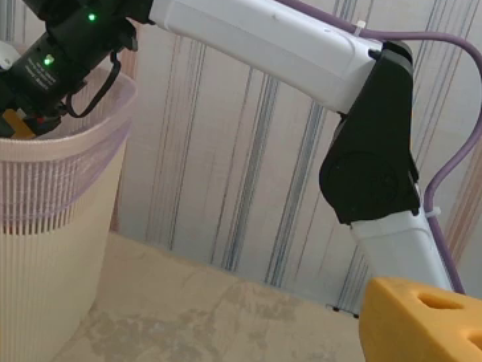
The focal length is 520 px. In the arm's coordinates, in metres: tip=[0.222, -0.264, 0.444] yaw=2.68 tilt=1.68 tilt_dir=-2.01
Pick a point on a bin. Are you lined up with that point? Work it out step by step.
Bin: pixel (5, 216)
Where the gripper would land, going straight down: below the picture
Error right in the picture ~ -0.128 m
Error up in the picture ~ 0.325 m
Picture right, in the arm's axes = (cos(yaw), sin(yaw)) = (cos(2.68), sin(2.68)) = (-0.895, 0.445)
Picture up, in the arm's axes = (-sin(yaw), cos(yaw)) = (-0.445, -0.895)
Move = error right * picture right + error up * picture up = -0.128 * (-0.895, 0.445) + 0.325 * (-0.445, -0.895) = (-0.030, -0.348) m
Target = tip + move = (0.222, -0.264) + (-0.030, -0.348) = (0.192, -0.612) m
Length of the move = sqrt((-0.030)**2 + (-0.348)**2) = 0.349 m
Lined up (within 0.02 m)? 0.349 >= 0.02, so no
